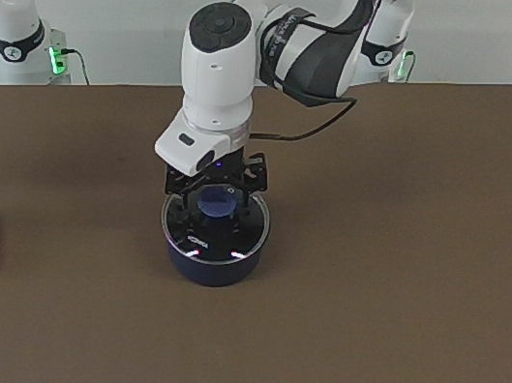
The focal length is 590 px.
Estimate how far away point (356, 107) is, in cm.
121.3
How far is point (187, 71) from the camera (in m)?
0.677
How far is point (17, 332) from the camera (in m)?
0.919
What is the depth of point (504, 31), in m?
1.945
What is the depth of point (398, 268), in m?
0.993
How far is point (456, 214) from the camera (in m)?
1.054
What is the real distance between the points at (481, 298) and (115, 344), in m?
0.590
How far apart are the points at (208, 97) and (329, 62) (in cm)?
14.1
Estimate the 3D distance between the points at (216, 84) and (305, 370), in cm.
47.0
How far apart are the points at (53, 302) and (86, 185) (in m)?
0.237
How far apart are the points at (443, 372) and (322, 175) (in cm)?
39.7
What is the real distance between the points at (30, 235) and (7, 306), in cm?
13.3
